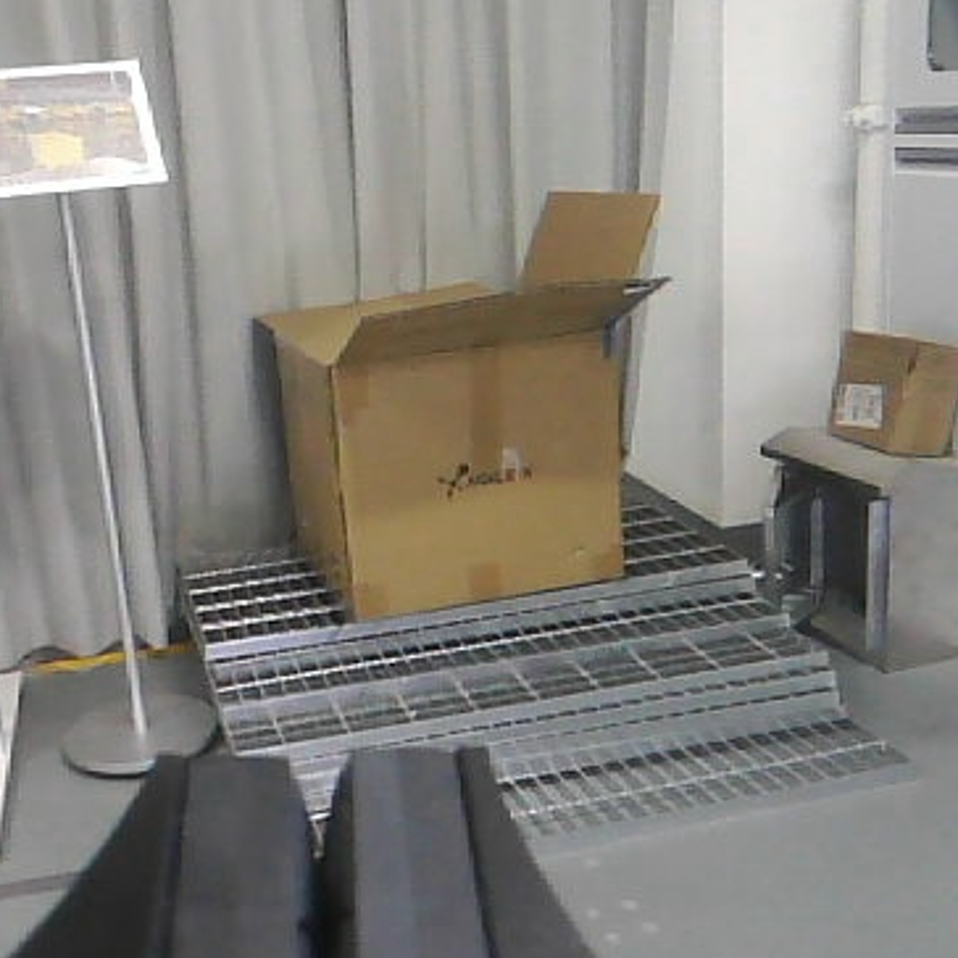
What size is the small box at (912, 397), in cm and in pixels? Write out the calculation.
Physical size ≈ 21.6 cm
Edge pixels: (835, 383), (956, 406)
Apparent size = √((956 - 835)² + (406 - 383)²) = 123 px
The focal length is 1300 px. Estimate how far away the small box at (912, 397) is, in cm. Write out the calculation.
Depth = focal length × physical size / apparent size = 1300 × 21.6 / 123 = 228.3 cm
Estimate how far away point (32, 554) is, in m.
2.605
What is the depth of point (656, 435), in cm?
290.6
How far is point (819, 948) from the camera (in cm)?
161.2
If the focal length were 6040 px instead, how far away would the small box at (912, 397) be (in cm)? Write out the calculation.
Depth = focal length × physical size / apparent size = 6040 × 21.6 / 123 = 1060.7 cm
